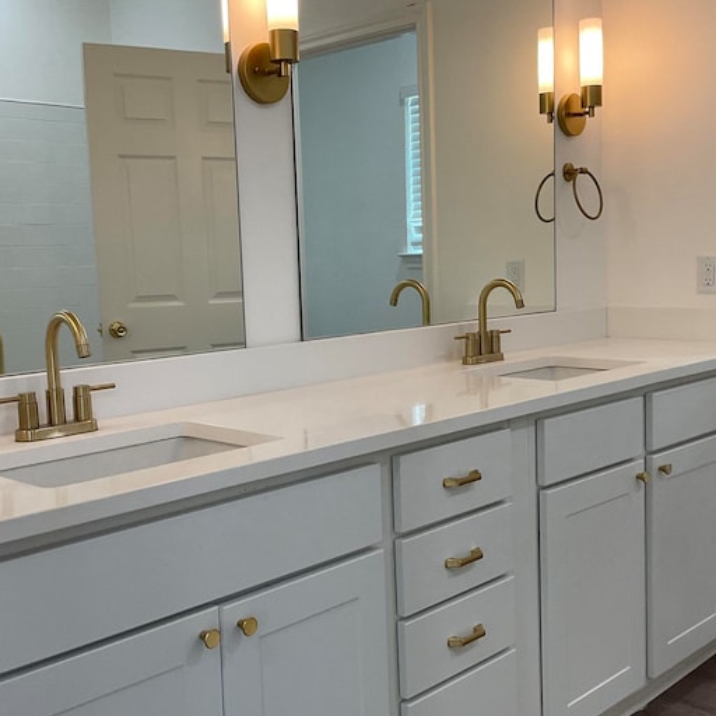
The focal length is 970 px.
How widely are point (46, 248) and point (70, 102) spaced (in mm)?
262

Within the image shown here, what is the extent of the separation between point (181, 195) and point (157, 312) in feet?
0.79

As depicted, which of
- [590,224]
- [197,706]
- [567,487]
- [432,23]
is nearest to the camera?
[197,706]

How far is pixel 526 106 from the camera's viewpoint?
273 cm

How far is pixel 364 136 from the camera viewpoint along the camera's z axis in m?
2.26

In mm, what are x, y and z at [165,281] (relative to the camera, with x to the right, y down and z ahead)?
(-378, -150, 1912)

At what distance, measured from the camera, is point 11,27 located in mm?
1626

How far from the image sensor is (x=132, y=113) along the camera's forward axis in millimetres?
1844

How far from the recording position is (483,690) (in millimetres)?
1812

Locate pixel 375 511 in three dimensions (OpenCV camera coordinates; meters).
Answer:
(0.03, 0.25, 1.56)

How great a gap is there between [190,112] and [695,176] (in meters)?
1.56

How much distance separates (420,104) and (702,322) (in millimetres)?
1061

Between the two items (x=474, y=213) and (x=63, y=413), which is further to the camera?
(x=474, y=213)

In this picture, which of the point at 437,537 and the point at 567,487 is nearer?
the point at 437,537

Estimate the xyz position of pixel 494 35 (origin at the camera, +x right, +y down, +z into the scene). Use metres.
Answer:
(0.37, -0.87, 2.62)

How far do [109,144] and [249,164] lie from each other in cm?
33

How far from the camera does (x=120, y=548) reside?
3.96 feet

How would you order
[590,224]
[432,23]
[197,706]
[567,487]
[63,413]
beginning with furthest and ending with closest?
[590,224]
[432,23]
[567,487]
[63,413]
[197,706]

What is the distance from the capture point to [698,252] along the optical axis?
2.81 m

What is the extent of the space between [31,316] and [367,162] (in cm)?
92

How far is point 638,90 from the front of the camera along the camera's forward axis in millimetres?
2883

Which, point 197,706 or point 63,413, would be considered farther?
point 63,413

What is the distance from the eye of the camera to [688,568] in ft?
7.83
